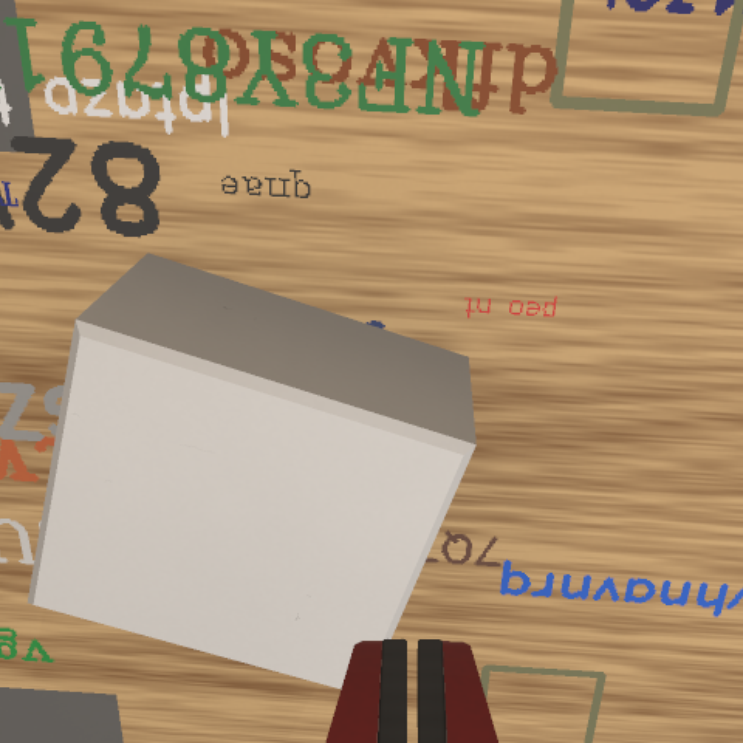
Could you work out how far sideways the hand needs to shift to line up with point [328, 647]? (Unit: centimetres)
Left by 1.1 cm
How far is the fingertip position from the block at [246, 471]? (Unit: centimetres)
3.2 cm
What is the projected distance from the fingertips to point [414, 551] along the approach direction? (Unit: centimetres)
2.4 cm
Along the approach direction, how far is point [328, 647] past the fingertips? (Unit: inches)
1.0 in
